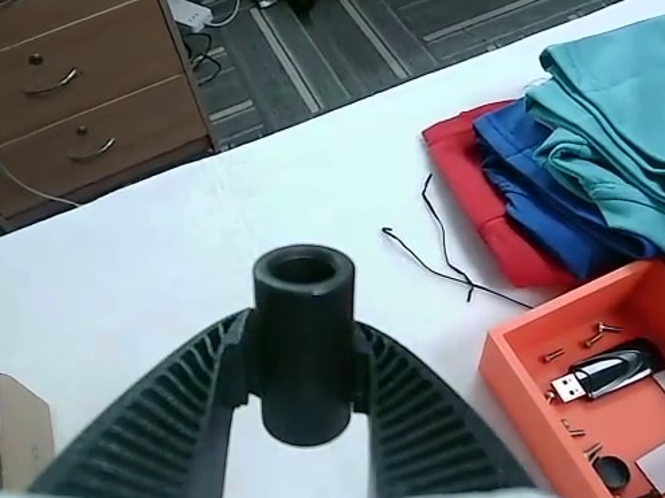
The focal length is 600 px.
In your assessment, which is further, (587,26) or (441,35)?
(441,35)

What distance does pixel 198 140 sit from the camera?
1329 millimetres

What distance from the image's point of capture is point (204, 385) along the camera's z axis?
11.0 cm

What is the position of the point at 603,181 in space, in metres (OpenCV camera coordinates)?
(0.140, -0.035, 0.315)

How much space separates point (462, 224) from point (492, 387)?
0.355ft

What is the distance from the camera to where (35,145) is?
3.868 feet

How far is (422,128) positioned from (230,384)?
0.345 metres

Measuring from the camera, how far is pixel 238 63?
4.769 feet

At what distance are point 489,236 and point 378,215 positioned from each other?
0.077 metres

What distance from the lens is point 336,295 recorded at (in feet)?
0.395

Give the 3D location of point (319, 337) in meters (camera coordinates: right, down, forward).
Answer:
(-0.003, 0.018, 0.123)

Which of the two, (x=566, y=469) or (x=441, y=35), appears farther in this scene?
(x=441, y=35)

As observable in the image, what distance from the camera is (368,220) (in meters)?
0.397

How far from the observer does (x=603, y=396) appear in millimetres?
314

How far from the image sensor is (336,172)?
422 millimetres

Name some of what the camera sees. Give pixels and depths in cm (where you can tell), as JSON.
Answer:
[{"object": "black sleeve", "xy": [302, 328], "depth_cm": 12.1}, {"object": "thin black wire", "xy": [469, 283]}, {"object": "orange tray", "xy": [513, 368], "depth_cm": 28.5}]

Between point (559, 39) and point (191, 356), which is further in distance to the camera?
point (559, 39)

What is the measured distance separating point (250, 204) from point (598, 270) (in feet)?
0.728
